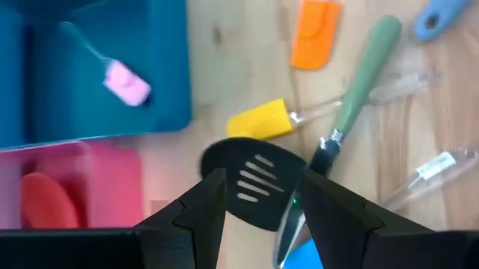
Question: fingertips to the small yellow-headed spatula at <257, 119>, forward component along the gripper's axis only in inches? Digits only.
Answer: 4.6

